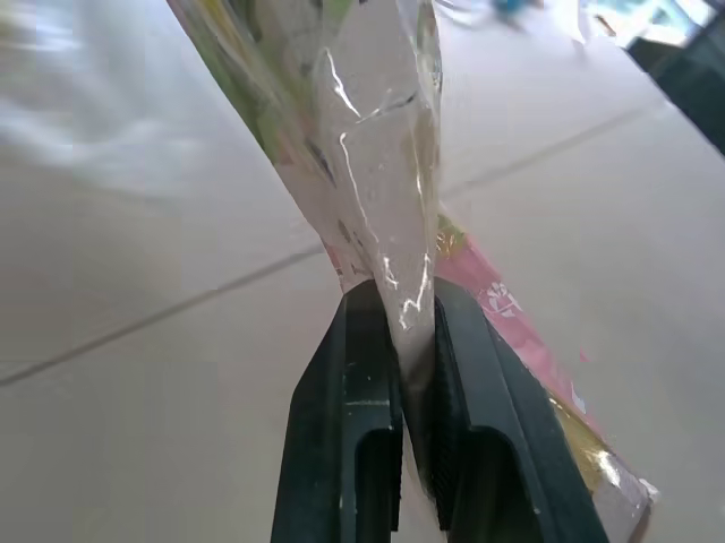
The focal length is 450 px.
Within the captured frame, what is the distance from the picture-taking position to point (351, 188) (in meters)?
0.07

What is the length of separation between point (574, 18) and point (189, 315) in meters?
0.63

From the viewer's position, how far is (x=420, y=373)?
6.9 cm

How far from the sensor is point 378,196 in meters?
0.07

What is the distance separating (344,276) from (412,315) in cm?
2.4

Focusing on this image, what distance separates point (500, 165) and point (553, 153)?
3.16 inches

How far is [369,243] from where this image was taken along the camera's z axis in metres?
0.07

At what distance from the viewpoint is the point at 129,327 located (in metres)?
0.18

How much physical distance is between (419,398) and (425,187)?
3.4 centimetres

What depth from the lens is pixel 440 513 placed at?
67 millimetres

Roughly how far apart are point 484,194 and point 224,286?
20.6cm

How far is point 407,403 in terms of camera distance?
6.8 cm

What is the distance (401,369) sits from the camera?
68mm

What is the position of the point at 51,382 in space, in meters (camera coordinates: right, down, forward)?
(-0.110, 0.039, 0.156)

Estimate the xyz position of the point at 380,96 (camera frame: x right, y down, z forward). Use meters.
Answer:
(0.003, -0.028, 0.071)

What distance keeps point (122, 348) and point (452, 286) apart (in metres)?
0.15

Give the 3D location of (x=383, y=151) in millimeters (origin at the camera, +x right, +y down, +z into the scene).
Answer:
(3, -19, 71)

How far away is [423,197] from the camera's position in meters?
0.07
